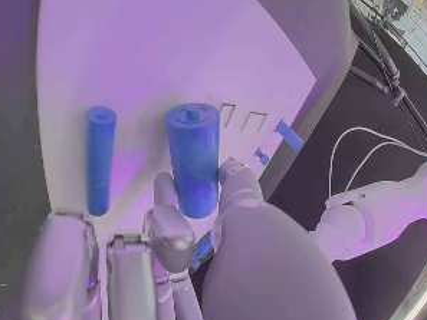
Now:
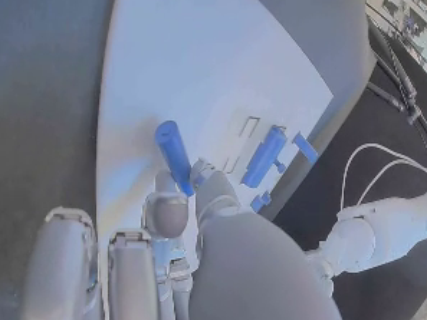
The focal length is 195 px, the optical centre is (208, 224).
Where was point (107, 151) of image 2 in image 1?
[56, 158]
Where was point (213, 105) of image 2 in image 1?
[180, 93]
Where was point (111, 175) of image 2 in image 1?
[66, 184]
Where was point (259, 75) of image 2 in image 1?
[232, 56]
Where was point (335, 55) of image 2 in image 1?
[317, 35]
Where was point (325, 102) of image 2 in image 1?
[308, 87]
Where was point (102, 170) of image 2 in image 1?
[55, 179]
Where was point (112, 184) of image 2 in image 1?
[70, 194]
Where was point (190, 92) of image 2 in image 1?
[150, 79]
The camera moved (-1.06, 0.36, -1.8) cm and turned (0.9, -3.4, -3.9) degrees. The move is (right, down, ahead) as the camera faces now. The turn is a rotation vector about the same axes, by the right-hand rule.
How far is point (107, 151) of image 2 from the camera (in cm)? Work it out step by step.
Match in image 1: (56, 158)
Lens distortion: too large to triangulate
Estimated depth ≈ 10.0 cm
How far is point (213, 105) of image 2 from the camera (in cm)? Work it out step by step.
Match in image 1: (180, 93)
Lens distortion: too large to triangulate
Estimated depth ≈ 13.4 cm
